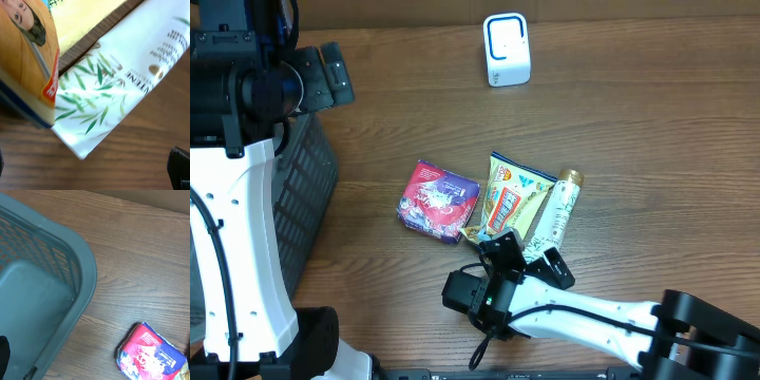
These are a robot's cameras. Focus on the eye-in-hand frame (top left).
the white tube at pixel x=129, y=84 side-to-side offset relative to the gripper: Right by 3.3cm.
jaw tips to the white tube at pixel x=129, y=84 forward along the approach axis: 4.7cm.
